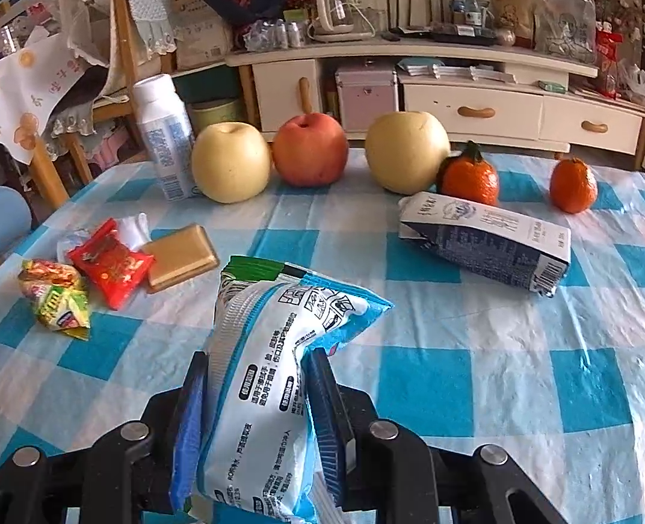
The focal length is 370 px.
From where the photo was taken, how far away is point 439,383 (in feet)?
0.628

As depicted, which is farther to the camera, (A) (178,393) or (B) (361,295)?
(B) (361,295)

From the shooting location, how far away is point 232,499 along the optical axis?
0.084 m

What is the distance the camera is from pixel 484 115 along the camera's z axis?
1.178 m

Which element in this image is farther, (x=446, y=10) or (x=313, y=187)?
(x=446, y=10)

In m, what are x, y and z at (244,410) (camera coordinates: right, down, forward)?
(-0.020, 0.041, 0.094)

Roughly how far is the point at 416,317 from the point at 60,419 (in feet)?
0.787

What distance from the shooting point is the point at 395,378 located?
0.197 m

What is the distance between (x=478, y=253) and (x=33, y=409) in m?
0.328

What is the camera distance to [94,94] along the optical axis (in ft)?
3.727

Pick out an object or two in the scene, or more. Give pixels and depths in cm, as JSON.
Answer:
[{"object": "counter", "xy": [535, 387], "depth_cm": 17.9}, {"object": "blue-white packet", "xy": [265, 387], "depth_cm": 9.8}]

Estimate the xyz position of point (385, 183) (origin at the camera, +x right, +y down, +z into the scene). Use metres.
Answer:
(0.060, -0.072, 0.332)

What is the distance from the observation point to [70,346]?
0.223m

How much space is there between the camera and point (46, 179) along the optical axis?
1.108m

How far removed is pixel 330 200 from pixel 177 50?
141.7cm

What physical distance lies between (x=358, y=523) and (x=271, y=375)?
9.9 cm

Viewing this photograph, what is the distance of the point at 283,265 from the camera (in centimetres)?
14.1

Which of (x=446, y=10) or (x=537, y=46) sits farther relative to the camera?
(x=446, y=10)
